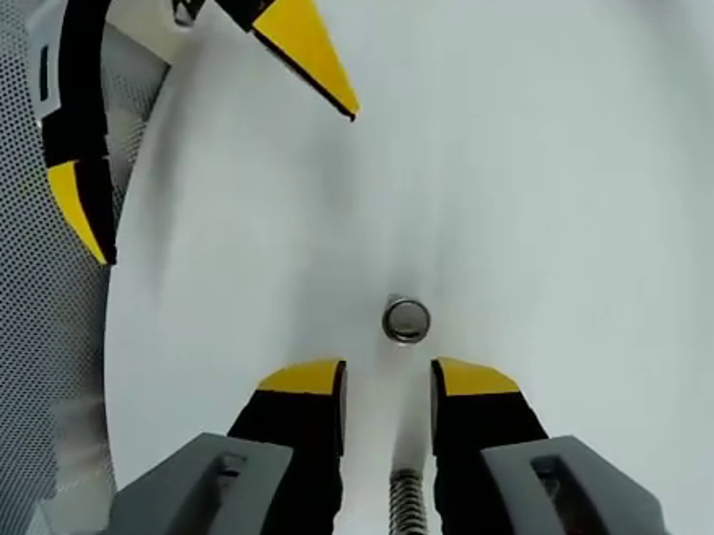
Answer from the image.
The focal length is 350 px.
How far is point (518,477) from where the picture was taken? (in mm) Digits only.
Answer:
52
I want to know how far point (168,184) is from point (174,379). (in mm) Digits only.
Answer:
114
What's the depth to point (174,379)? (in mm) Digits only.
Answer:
170
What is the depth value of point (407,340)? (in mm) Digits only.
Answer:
160
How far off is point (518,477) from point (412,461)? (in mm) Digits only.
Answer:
118
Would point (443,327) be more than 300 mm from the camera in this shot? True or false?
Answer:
False
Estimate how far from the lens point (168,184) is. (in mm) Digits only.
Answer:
181
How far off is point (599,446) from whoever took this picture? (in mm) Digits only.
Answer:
144
